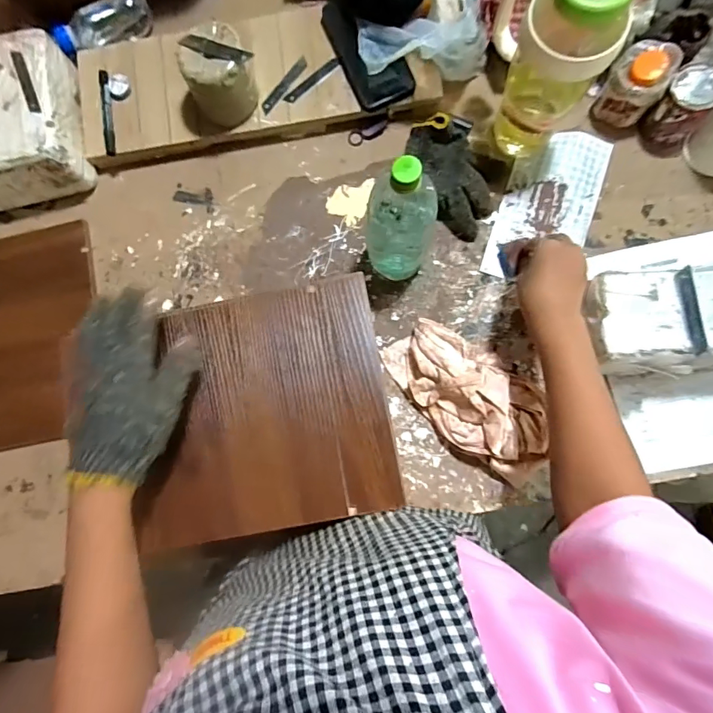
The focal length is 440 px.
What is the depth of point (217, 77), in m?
0.565
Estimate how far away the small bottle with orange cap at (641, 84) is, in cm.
59.2
